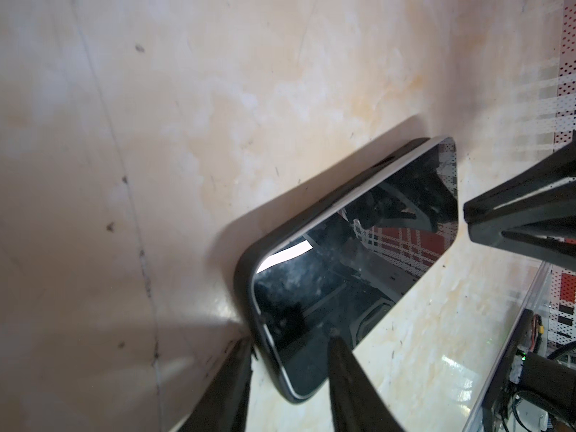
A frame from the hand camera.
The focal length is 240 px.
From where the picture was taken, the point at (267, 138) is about 9.2 centimeters away.
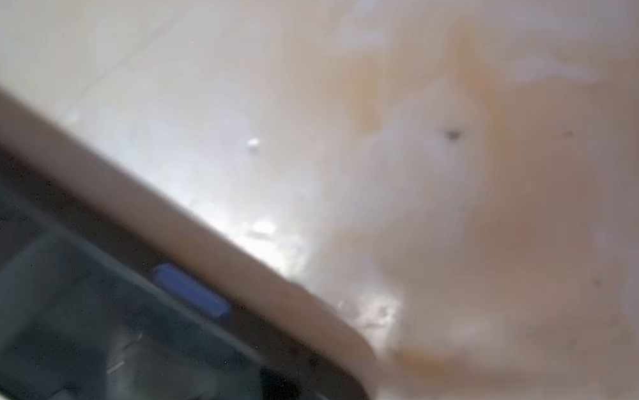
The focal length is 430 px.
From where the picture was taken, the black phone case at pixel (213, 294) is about 9.8 centimeters away.
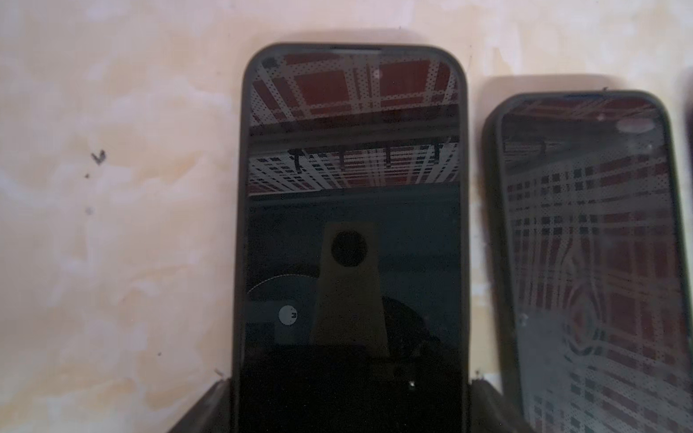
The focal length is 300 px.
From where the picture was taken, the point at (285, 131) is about 9.6 centimeters away.
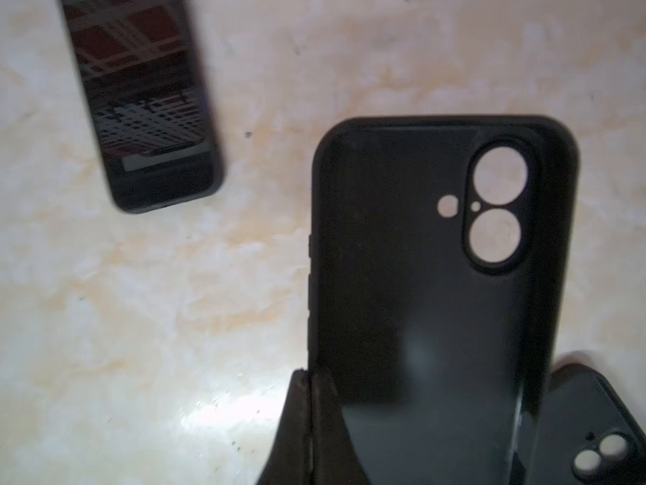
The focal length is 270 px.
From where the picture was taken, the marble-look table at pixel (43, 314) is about 18.2 centimeters away.
